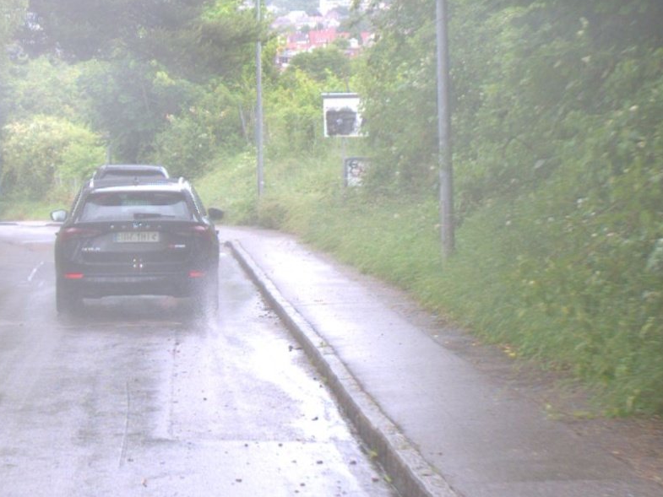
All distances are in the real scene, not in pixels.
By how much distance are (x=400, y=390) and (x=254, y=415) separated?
108 cm

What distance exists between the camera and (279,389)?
20076 millimetres

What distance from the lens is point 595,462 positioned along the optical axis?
1408cm

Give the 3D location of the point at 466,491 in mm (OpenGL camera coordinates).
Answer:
(609, -1094, -13174)

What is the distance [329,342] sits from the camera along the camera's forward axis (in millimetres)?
24770

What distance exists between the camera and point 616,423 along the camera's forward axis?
1589 centimetres

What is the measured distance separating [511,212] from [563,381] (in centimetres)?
1094

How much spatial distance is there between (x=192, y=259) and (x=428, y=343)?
7.63 m

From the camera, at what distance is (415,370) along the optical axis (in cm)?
1975

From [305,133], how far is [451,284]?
4929 cm

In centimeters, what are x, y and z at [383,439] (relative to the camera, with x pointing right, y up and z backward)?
(31, -113, -1722)

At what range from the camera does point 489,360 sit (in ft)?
66.9

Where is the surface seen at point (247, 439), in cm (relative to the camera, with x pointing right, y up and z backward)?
(-50, -113, -1726)

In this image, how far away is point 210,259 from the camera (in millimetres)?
29756

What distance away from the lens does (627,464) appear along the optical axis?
45.1 ft

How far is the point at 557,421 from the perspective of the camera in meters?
16.4

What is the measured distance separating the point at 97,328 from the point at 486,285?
520 cm
